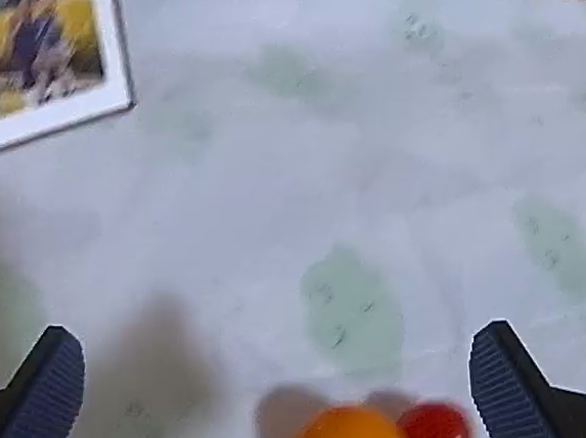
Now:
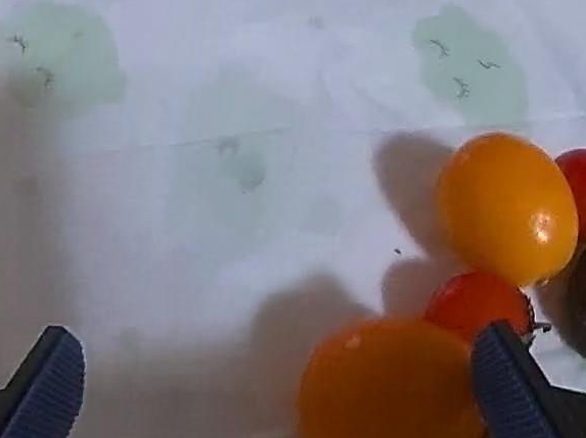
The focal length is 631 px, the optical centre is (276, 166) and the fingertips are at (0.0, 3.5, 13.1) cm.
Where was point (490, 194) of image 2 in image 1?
out of view
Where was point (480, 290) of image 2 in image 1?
out of view
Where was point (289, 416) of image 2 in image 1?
out of view
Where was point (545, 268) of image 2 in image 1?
out of view
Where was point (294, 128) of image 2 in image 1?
[188, 388]
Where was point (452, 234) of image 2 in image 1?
out of view
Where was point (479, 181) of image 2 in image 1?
out of view
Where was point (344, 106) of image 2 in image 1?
[231, 364]
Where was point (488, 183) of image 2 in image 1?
out of view
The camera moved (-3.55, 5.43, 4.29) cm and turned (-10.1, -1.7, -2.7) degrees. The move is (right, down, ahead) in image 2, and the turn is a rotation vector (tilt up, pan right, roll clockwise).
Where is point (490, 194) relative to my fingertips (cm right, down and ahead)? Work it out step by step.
Same point in image 1: out of view, so can't triangulate
Depth ~ 15.5 cm
Right of the camera ~ 5.5 cm
Down from the camera ~ 0.7 cm
From the fingertips = (right, down, depth) - fingertips = (5.5, 0.7, 15.5) - (0.0, 3.5, 13.1) = (5.5, -2.8, 2.4) cm
Would closing now pinch that exact spot? no
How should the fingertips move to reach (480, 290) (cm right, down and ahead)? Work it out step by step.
Same point in image 1: out of view, so can't triangulate
Depth ~ 14.5 cm
Right of the camera ~ 4.9 cm
Down from the camera ~ 3.0 cm
From the fingertips = (right, down, depth) - fingertips = (4.9, 3.0, 14.5) - (0.0, 3.5, 13.1) = (4.9, -0.5, 1.4) cm
Would closing now pinch that exact spot? maybe
